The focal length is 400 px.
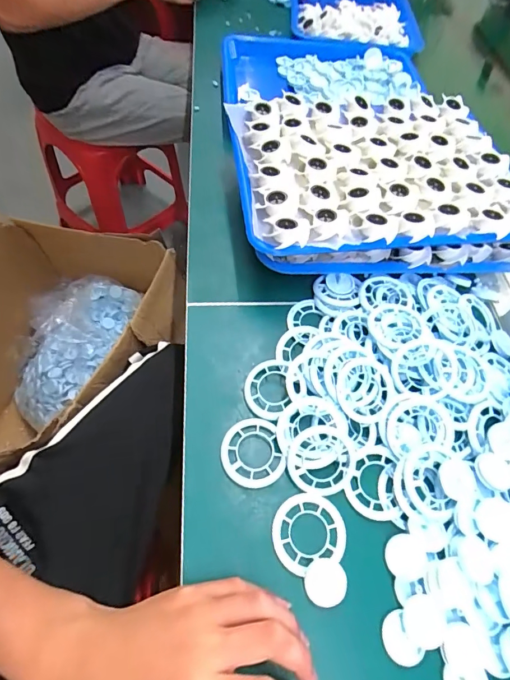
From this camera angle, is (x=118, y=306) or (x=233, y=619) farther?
(x=118, y=306)

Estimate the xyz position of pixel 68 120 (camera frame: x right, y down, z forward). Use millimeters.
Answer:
(-407, -482, 870)

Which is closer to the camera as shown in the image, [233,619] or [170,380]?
[233,619]

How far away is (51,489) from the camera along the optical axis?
1.683 feet

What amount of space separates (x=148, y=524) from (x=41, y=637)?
32.4cm

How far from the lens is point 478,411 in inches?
14.22

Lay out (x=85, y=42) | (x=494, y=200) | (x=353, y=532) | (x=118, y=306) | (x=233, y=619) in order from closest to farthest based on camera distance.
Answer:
(x=233, y=619) → (x=353, y=532) → (x=494, y=200) → (x=85, y=42) → (x=118, y=306)

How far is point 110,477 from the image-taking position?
0.569m

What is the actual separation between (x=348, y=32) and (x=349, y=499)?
0.753m

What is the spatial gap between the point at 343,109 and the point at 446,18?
58.22 inches

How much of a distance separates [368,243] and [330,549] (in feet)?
0.900

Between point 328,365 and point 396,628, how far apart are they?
0.203 metres

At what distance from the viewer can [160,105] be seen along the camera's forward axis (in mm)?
910

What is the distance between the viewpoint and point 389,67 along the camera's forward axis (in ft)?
2.086

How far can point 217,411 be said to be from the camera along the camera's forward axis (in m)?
0.366

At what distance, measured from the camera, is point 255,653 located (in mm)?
258

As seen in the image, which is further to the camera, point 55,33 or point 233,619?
point 55,33

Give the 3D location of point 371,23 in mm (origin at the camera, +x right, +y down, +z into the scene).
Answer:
(213, -576, 690)

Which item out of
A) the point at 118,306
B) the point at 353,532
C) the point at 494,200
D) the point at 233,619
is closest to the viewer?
the point at 233,619

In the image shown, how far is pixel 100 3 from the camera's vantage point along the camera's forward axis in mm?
742

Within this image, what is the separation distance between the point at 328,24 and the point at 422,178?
1.457 ft

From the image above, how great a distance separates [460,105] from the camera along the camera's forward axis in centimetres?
49.6

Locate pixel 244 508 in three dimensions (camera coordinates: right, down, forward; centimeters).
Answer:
(-0.8, 13.8, 33.6)
